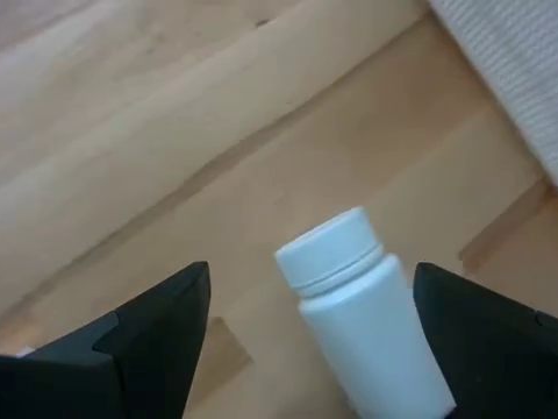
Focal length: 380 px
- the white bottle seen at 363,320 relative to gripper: right by 0.7 inches, down by 0.8 inches and forward by 0.3 inches
